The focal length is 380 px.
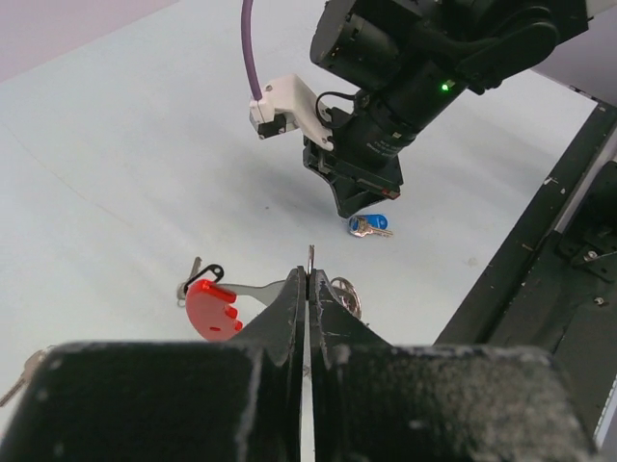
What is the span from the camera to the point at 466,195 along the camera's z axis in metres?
0.49

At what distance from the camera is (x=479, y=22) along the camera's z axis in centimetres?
23.5

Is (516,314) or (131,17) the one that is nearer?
(516,314)

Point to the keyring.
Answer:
(209, 274)

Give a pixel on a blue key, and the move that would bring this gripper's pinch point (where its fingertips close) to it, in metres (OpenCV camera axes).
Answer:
[370,226], offset (0.072, -0.027, 0.303)

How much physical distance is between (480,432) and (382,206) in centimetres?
45.7

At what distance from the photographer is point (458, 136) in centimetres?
55.0

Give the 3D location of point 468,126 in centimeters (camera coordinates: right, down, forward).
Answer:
(23.4, -16.2, 56.3)

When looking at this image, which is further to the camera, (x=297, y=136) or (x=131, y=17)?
(x=131, y=17)

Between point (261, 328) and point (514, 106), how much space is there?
64.6 centimetres

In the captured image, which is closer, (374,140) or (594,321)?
(374,140)

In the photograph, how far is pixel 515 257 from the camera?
0.45 meters

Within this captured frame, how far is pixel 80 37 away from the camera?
616mm

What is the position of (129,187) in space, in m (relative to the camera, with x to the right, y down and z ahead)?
(-0.230, -0.059, 0.472)

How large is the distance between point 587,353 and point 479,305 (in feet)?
0.37

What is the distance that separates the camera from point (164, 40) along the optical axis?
0.63 meters

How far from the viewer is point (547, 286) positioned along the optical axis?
425mm

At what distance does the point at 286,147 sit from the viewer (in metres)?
0.52

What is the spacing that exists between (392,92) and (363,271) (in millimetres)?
205
